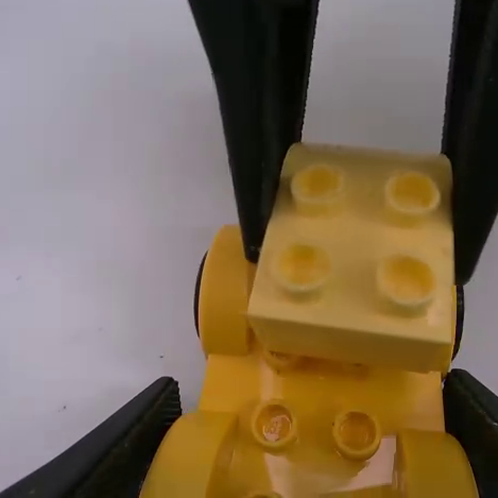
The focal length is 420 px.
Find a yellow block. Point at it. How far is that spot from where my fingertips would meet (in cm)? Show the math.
Where the fingertips would meet: pixel (309, 397), depth: about 9.5 cm
Yellow block: pixel (354, 285), depth: about 6.8 cm
Forward = object depth - fingertip depth = 6.8 - 9.5 = -2.7 cm
Right of the fingertips: about 0.7 cm
Down from the fingertips: about -2.8 cm
Total distance = sqrt(forward^2 + right^2 + down^2) = sqrt((-2.7)^2 + 0.7^2 + (-2.8)^2) = 4.0 cm
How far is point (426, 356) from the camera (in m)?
0.067
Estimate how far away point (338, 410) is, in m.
0.081
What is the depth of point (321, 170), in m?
0.078
